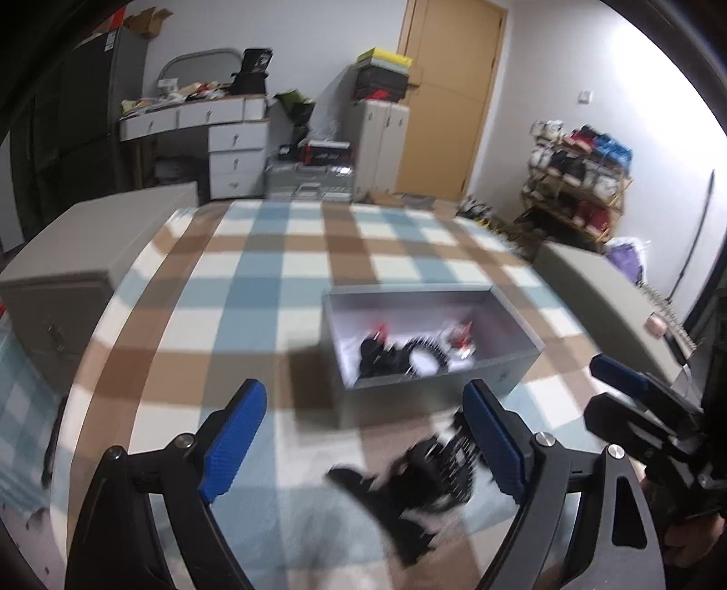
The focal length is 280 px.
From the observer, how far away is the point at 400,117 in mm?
1353

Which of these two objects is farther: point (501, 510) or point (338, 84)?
point (338, 84)

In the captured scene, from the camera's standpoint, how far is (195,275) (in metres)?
0.32

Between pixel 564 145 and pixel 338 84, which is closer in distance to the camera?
pixel 564 145

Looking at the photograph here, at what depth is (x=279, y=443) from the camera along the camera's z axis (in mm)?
184

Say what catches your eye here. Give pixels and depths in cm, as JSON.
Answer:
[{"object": "grey open box", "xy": [509, 363], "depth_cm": 20.1}, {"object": "wooden door", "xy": [445, 91], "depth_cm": 167.0}, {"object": "shoe rack", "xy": [577, 182], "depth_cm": 105.7}, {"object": "white drawer desk", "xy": [214, 136], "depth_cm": 118.1}, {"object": "checked cloth", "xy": [282, 282], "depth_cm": 33.4}]

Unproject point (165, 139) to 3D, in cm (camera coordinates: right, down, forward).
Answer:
(-141.4, -121.3, 132.5)

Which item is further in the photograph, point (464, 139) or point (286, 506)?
point (464, 139)

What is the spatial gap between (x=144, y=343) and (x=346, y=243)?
1.056ft

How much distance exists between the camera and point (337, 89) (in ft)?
5.03

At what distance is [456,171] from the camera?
7.210 ft

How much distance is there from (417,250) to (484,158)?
2320 mm

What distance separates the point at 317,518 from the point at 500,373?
17.6 cm

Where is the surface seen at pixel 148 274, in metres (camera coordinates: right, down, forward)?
(-0.298, -0.050, 0.301)

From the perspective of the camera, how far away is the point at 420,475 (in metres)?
0.15

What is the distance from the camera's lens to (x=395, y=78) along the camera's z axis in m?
1.26

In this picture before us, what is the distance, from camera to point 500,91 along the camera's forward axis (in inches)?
66.01

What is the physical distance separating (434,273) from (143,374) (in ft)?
1.28
